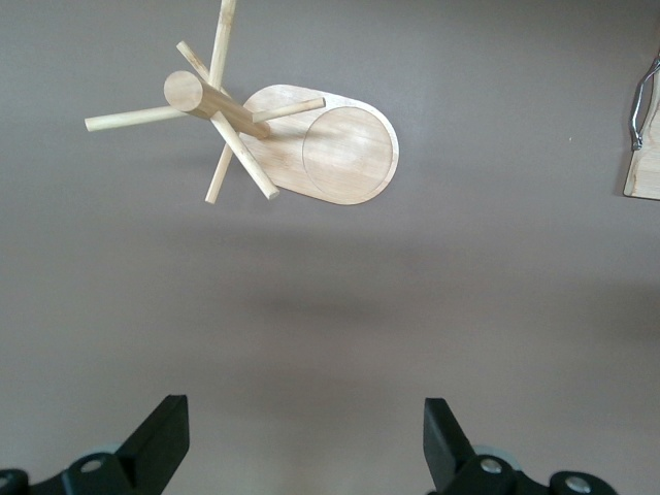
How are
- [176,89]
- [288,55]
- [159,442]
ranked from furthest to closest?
[288,55]
[176,89]
[159,442]

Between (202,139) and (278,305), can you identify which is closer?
(202,139)

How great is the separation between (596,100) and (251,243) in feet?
1.614

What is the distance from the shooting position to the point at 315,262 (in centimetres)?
56.0

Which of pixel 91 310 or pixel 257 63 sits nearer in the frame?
pixel 257 63

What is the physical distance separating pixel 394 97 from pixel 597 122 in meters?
0.269

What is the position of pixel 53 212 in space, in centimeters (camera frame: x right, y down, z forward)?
(-38.4, -5.3, 54.3)

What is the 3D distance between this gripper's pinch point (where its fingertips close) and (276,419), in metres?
0.501

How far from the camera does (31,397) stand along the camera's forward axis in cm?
60.7

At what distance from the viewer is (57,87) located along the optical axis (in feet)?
1.662

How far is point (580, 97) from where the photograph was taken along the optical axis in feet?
1.676

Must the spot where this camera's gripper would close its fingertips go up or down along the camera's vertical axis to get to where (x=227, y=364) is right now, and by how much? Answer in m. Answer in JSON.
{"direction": "down", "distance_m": 0.106}

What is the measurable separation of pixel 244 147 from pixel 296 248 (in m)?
0.281

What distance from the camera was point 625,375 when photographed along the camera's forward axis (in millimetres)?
604

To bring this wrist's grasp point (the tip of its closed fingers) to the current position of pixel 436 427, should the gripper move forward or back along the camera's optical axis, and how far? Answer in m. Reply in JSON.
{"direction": "back", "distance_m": 0.036}

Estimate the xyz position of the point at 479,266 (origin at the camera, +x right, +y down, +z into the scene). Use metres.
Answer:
(0.205, 0.021, 0.562)

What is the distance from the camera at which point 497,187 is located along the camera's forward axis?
53.7 centimetres

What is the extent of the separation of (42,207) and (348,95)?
0.440 m

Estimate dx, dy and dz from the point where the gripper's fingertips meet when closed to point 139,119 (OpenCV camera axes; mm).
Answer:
(-135, -162, 135)

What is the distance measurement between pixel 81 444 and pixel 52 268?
0.290 m

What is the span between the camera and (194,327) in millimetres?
582

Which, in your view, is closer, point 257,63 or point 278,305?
point 257,63

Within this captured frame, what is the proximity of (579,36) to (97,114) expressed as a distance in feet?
2.036

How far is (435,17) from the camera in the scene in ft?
1.608

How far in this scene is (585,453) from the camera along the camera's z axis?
63.5 cm

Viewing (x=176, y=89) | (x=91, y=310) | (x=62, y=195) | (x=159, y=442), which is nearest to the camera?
(x=159, y=442)

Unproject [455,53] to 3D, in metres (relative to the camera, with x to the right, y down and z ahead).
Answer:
(0.154, -0.250, 0.499)
